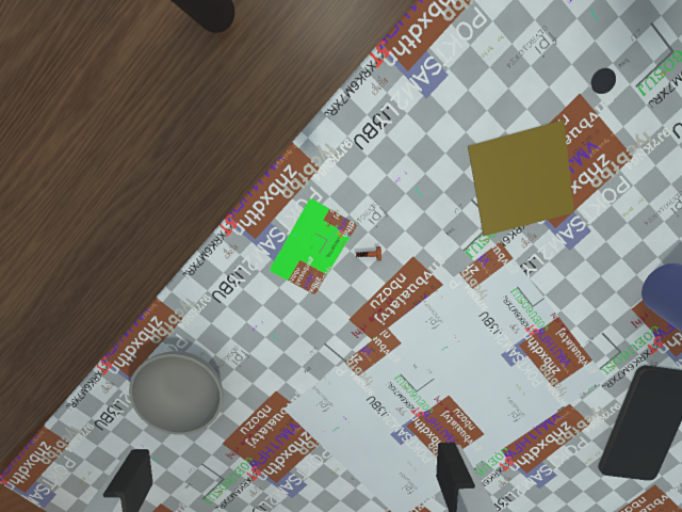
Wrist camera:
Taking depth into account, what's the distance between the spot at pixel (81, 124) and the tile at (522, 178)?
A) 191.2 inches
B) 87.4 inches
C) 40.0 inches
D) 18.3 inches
C
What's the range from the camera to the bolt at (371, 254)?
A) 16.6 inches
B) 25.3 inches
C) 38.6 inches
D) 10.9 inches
A
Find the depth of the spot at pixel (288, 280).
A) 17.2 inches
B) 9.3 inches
A
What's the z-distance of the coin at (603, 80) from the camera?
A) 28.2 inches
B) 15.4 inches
B
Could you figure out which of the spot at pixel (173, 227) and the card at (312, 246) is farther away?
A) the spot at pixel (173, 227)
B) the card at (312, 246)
A
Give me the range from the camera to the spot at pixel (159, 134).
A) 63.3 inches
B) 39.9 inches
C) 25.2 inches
B
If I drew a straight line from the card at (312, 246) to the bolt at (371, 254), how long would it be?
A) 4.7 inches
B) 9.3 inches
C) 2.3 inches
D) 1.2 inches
C
